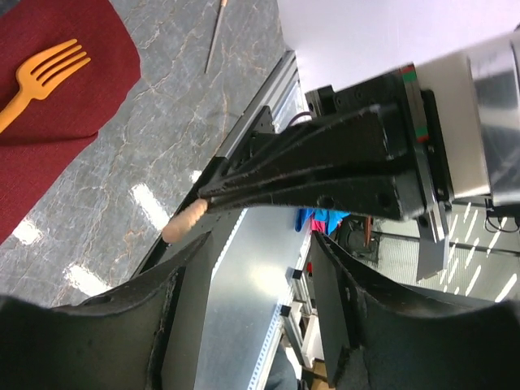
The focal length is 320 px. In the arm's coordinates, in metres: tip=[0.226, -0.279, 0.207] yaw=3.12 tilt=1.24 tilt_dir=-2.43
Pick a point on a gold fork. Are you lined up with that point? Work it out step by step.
Gold fork: pixel (44, 71)
Spot straight below the gripper: (187, 225)
Gap right in the image ≈ 0.014 m (as if seen from straight overhead; perspective puts the point's pixel left of the landing spot)
Gap up in the image ≈ 0.091 m
Image right, in the arm's axes = (cos(yaw), sin(yaw)) = (cos(3.12), sin(3.12)) = (-1.000, 0.022)
Image up, in the arm's axes = (-sin(yaw), cos(yaw)) = (-0.022, -1.000)
Move = gap right × image right + gap up × image up = 0.014 × (-1.000, 0.022) + 0.091 × (-0.022, -1.000) = (-0.016, -0.091) m
Target = tip + move = (0.226, -0.279) + (-0.016, -0.091) = (0.210, -0.370) m
Length of the move = √((-0.016)² + (-0.091)²) = 0.092 m
Lined up (within 0.02 m)? 0.092 ≥ 0.02, so no
